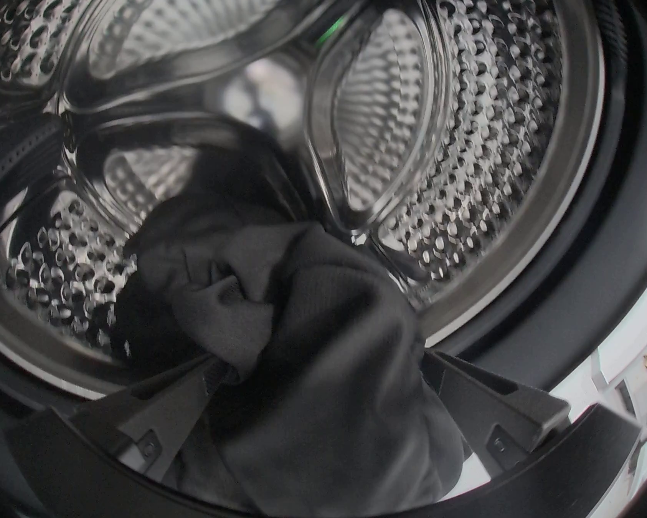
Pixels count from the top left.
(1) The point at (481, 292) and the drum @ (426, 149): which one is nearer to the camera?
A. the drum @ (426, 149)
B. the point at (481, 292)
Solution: B
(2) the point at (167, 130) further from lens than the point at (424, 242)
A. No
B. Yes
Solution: A
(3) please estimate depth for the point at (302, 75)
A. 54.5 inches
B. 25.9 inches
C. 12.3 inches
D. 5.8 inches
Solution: D
